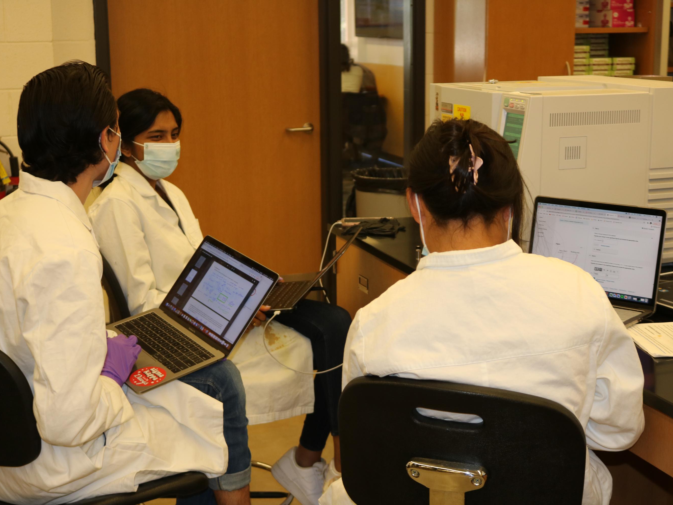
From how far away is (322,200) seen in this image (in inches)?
141

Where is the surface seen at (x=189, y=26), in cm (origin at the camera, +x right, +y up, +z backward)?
(-67, 103, -320)

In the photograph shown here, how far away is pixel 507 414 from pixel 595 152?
1140mm

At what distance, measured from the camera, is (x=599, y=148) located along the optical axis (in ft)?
6.11

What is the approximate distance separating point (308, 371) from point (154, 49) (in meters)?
1.93

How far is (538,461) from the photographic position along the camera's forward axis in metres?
0.98

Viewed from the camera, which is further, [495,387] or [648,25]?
[648,25]

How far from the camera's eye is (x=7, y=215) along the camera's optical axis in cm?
128

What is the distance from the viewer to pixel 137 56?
10.4 ft

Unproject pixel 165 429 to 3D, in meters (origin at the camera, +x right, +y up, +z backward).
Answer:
(-0.34, -0.36, -1.41)

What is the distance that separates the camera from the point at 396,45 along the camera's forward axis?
11.7 ft

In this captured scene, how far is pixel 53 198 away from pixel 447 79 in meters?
2.53

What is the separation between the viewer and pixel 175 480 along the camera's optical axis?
4.49 feet

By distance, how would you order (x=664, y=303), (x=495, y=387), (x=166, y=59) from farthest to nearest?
(x=166, y=59) → (x=664, y=303) → (x=495, y=387)

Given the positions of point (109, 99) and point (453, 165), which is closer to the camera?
point (453, 165)

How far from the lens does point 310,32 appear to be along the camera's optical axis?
341cm

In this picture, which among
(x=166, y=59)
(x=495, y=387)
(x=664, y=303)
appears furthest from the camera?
(x=166, y=59)

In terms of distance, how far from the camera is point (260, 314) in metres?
1.91

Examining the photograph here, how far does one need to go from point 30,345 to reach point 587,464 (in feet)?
3.07

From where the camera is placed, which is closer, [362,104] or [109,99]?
[109,99]

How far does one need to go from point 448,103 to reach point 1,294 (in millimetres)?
1422

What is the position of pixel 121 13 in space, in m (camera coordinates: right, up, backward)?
(-0.95, 1.05, -3.09)

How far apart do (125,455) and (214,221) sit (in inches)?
85.6
